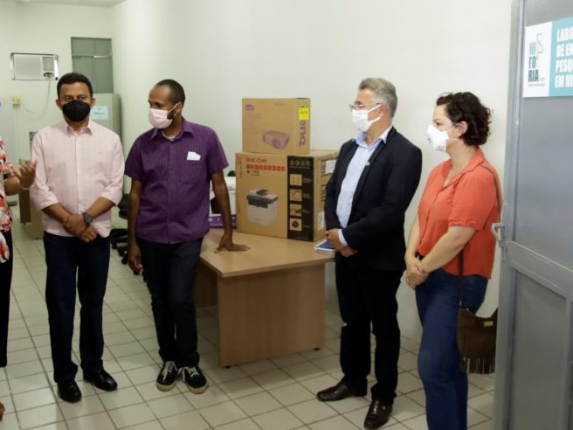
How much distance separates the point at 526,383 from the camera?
2.00 m

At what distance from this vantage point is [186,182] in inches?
120

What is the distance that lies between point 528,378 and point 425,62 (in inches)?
80.1

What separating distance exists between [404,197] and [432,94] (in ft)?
3.28

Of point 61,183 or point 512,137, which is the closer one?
point 512,137

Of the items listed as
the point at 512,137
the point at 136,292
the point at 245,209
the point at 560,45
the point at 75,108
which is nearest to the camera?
the point at 560,45

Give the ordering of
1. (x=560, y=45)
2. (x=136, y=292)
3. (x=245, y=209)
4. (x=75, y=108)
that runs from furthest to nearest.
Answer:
(x=136, y=292) → (x=245, y=209) → (x=75, y=108) → (x=560, y=45)

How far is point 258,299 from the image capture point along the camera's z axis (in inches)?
136

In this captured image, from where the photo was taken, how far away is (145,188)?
309cm

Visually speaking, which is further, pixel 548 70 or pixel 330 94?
pixel 330 94

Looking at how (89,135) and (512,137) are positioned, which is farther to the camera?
(89,135)

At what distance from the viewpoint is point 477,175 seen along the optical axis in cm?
218

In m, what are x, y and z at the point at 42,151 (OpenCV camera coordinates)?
(-1.18, -0.31, 2.88)

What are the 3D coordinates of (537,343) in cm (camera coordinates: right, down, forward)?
(80, 41, 192)

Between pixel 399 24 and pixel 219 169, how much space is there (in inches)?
57.0

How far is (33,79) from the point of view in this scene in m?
8.55

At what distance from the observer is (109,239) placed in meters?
3.07

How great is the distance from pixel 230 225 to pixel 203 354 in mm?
875

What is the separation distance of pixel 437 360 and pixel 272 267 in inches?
41.4

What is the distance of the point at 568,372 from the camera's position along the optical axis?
171 cm

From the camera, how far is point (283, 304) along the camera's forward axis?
3520 millimetres

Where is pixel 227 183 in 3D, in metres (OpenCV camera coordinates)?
(-0.40, -0.22, 4.05)

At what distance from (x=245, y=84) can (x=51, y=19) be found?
4.63 meters
